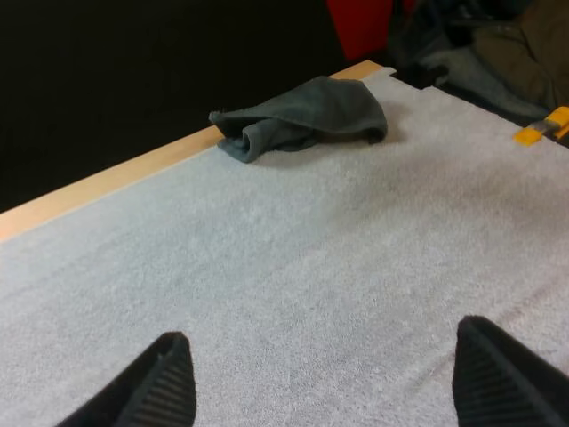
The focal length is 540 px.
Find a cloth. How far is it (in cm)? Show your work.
Position in the image: (329, 106)
Edge pixels: (220, 129), (378, 104)
Size in pixels = √((378 − 220)² + (129 − 104)²) = 160 px
Real size ≈ 22.5 cm
Distance = focal length × real size / size in pixels = 540 × 22.5 / 160 = 75.9 cm
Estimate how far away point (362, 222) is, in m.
0.618
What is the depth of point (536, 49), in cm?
99.3
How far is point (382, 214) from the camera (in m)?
0.628
